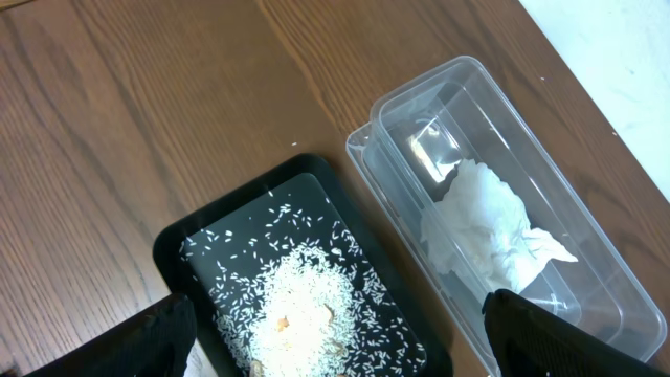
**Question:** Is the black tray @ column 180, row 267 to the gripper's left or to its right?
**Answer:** Left.

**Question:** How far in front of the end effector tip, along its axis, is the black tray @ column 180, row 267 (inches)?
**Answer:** 8.0 in.

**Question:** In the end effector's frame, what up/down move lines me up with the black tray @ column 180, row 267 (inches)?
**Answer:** Down by 6.0 in.

